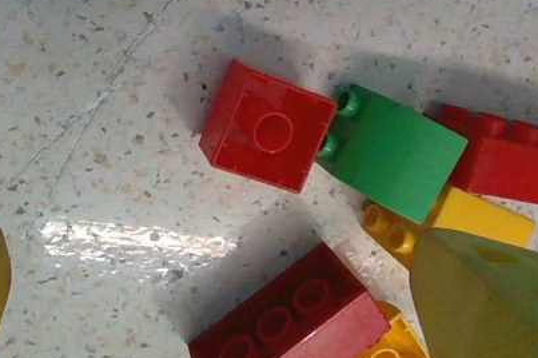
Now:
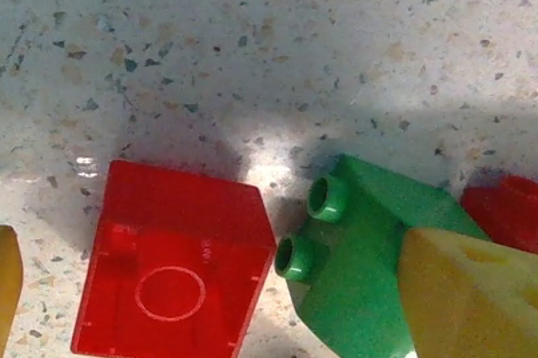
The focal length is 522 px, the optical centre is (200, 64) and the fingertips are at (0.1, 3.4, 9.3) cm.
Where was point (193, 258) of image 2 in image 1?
[289, 110]
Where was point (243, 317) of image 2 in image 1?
[313, 151]
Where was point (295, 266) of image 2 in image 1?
[328, 146]
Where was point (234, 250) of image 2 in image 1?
[314, 103]
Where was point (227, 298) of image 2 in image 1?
[305, 139]
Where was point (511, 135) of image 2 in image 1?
[448, 81]
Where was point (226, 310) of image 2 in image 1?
[303, 147]
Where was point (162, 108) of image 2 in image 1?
[260, 36]
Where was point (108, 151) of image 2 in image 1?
[223, 60]
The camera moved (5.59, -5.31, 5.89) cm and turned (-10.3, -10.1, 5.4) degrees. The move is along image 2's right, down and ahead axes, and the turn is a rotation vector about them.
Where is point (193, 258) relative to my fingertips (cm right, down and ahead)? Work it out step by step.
Match in image 1: (289, 110)
Lens distortion: small
Without the rotation = (289, 110) rotated by (10.3, 10.1, -5.4) degrees = (388, 2)
Shift in y = 2 - 258 = -256 px
Pixels from centre = 2 - 64 = -62 px
Depth = (focal length * move down - pixels from centre * move ahead) / shift = (522 * (-5.31) - (-62) * 5.89) / (-256) = (-2771.82 - (-365.18)) / (-256) = -2406.64 / (-256) = 9.4 cm
Right of the camera = (x - centre x) * depth / focal length = (193 - 200) * 9.4 / 522 = -0.1 cm
Down from the camera = (y - centre y) * depth / focal length = (258 - 64) * 9.4 / 522 = 3.5 cm
From the fingertips = (right, down, depth) - fingertips = (-0.1, 3.5, 9.4) - (0.1, 3.4, 9.3) = (-0.2, 0.1, 0.1) cm
Is that point where the fingertips would close? yes
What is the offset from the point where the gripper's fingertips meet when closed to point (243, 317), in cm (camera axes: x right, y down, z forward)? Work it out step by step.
Match in image 1: (313, 151)
Lens distortion: small
Without the rotation = (313, 151) rotated by (10.3, 10.1, -5.4) degrees = (416, 43)
Shift in y = 43 - 317 = -274 px
Pixels from centre = 43 - 64 = -21 px
Depth = (focal length * move down - pixels from centre * move ahead) / shift = (522 * (-5.31) - (-21) * 5.89) / (-274) = (-2771.82 - (-123.69)) / (-274) = -2648.13 / (-274) = 9.7 cm
Right of the camera = (x - centre x) * depth / focal length = (243 - 200) * 9.7 / 522 = 0.8 cm
Down from the camera = (y - centre y) * depth / focal length = (317 - 64) * 9.7 / 522 = 4.7 cm
From the fingertips = (right, down, depth) - fingertips = (0.8, 4.7, 9.7) - (0.1, 3.4, 9.3) = (0.7, 1.3, 0.4) cm
Is that point where the fingertips would close? maybe
